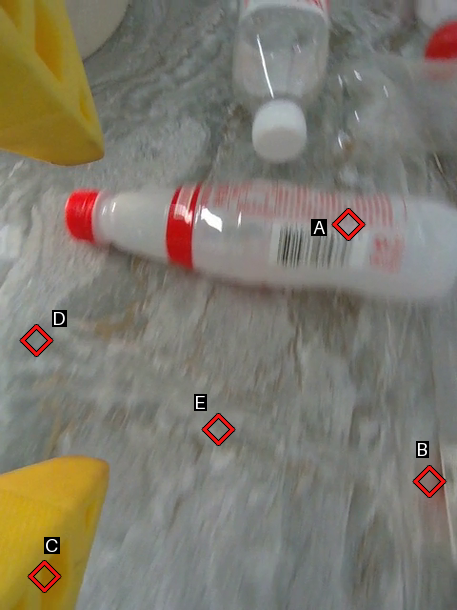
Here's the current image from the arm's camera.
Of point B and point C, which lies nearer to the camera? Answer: Point C
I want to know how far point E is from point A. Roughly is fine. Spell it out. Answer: Twelve centimetres
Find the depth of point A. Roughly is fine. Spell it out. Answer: Eighteen centimetres
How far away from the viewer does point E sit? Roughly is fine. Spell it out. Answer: Twenty centimetres
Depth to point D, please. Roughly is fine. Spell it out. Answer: Twenty-one centimetres
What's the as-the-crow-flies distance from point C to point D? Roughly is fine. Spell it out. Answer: Sixteen centimetres
